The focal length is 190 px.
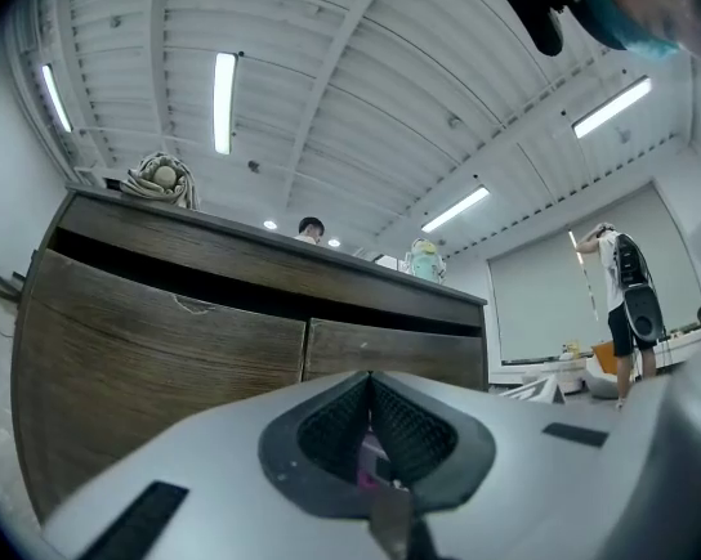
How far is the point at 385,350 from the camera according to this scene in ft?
0.849

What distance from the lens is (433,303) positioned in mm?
320

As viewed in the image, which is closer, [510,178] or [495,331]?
[510,178]

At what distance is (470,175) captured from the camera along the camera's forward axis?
6.868ft

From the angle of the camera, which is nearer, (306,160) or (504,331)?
(306,160)

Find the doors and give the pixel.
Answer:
(153,348)

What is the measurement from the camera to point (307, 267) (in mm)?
240

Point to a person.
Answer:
(616, 296)

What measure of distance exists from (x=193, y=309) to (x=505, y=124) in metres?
2.832

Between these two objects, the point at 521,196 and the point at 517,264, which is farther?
the point at 517,264

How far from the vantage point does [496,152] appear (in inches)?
65.94

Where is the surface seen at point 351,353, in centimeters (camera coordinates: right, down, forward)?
(0.0, 9.2, 23.6)

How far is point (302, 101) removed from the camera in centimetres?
159.7

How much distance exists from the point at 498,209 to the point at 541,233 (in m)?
0.966

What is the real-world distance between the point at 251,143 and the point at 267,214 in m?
1.222

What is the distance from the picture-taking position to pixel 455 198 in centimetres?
257.6

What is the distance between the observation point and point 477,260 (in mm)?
3695

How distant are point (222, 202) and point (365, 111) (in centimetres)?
263.6

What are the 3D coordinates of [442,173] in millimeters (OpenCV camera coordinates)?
(1231, -1455, 2273)
